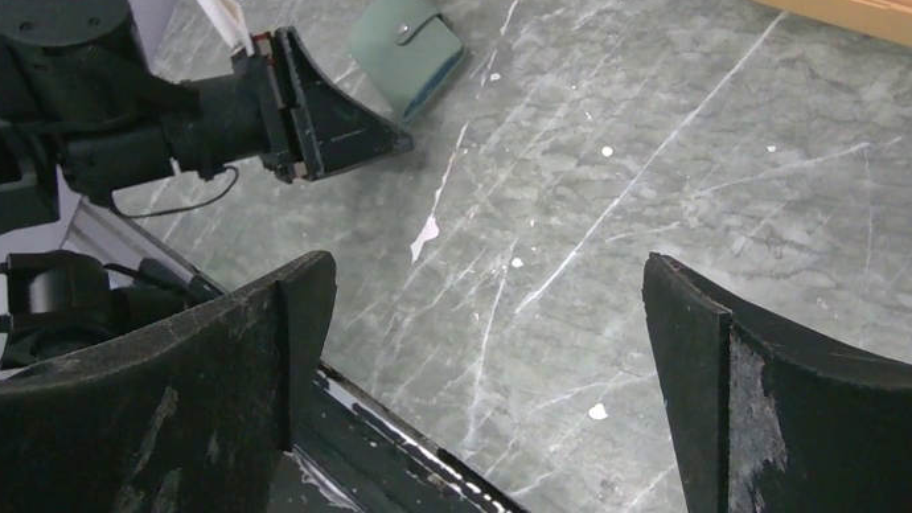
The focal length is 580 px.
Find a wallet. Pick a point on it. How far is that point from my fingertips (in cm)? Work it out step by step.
Where the fingertips would meet: at (487, 265), depth ≈ 14.9 cm
Wallet: at (403, 44), depth ≈ 47.0 cm
Ahead = object depth - fingertip depth = 47.0 - 14.9 = 32.1 cm
Right of the fingertips ≈ -8.1 cm
Down from the fingertips ≈ -14.1 cm
Distance = √(ahead² + right² + down²) = √(32.1² + (-8.1)² + (-14.1)²) = 36.0 cm
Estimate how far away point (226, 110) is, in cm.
35.9
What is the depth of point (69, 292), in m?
0.434
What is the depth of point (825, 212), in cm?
30.1
